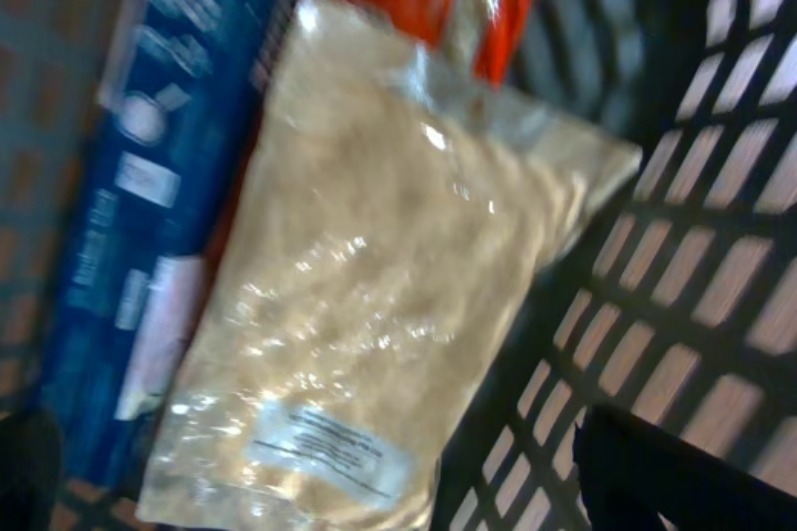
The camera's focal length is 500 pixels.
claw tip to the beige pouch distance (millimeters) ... 146
